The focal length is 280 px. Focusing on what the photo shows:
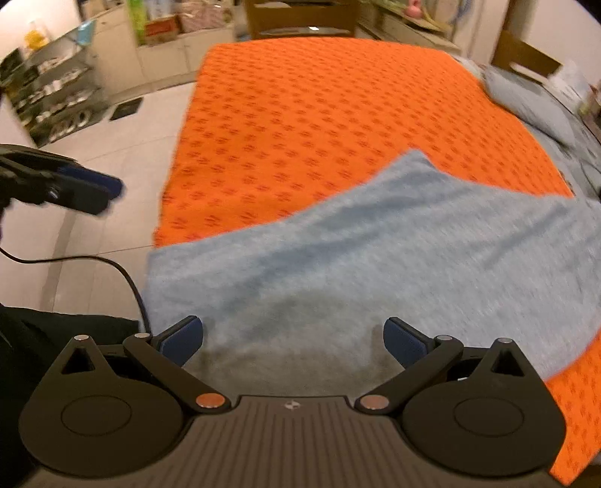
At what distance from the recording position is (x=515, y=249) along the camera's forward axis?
0.650ft

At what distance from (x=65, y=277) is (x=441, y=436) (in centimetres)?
149.1

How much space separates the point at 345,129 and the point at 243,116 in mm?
118

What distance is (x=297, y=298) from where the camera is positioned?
18.3 centimetres

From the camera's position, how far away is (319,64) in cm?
37.5

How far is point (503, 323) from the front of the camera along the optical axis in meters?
0.168

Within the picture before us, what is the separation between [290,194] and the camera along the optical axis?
0.763 ft

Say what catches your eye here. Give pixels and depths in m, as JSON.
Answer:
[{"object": "orange cloth", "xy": [338, 113], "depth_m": 0.298}]

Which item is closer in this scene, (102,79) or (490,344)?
(490,344)

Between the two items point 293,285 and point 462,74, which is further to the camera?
point 462,74

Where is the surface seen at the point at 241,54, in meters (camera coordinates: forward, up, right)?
(0.406, 0.360, -0.097)

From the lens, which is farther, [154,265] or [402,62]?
[402,62]

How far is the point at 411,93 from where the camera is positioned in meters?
0.335

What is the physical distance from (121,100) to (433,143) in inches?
105.36

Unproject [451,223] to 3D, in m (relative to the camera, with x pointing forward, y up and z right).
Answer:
(0.210, 0.026, 0.133)

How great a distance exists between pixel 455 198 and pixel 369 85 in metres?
0.227

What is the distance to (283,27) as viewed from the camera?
75.5 cm

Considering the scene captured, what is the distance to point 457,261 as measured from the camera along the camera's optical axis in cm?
19.4
